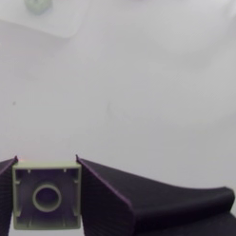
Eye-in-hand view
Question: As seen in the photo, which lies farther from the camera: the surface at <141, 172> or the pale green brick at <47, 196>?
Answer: surface at <141, 172>

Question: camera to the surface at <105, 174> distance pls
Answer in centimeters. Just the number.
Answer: 7.8

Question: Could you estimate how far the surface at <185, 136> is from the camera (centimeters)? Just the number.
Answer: 27.9

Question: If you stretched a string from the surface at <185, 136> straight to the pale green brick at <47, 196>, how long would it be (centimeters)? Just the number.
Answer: 22.5

